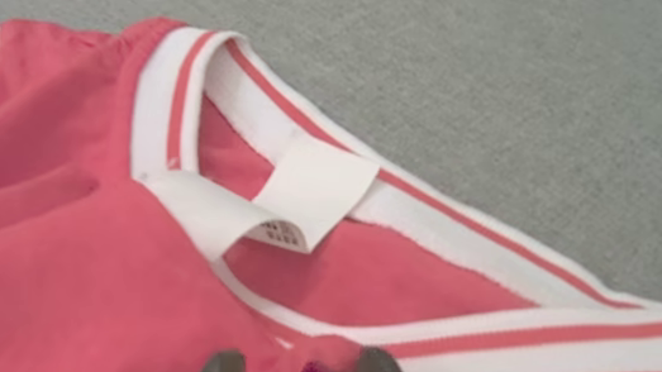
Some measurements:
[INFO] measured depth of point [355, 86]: 0.222 meters
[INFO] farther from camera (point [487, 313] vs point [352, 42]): point [352, 42]
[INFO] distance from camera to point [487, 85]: 0.227 meters
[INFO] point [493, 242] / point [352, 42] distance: 0.121 meters
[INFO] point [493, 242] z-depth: 0.144 meters
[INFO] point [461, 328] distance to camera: 0.121 meters
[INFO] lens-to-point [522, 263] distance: 0.140 meters
